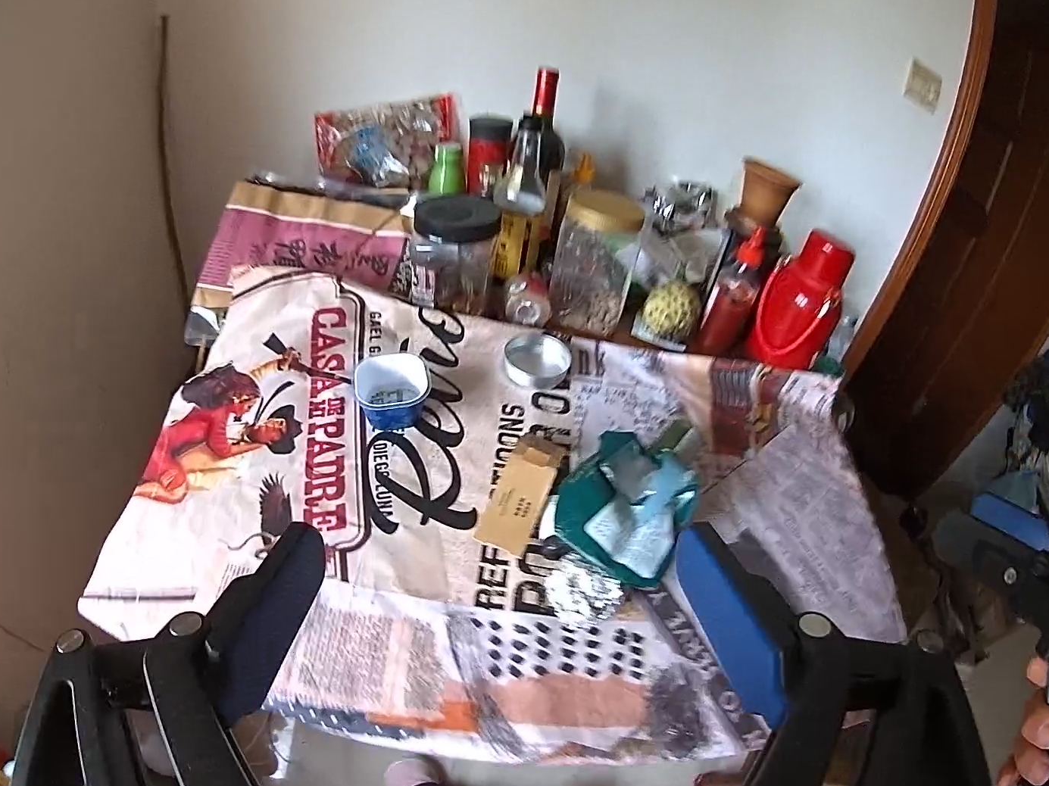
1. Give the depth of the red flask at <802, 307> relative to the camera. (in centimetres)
44.7 cm
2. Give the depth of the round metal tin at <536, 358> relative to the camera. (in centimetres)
49.9 cm
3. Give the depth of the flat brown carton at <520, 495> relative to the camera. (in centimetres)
35.0 cm
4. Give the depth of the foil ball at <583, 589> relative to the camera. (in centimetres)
29.6 cm
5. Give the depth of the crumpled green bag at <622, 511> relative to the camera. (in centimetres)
32.3 cm
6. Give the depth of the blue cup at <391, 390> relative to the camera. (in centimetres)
41.6 cm
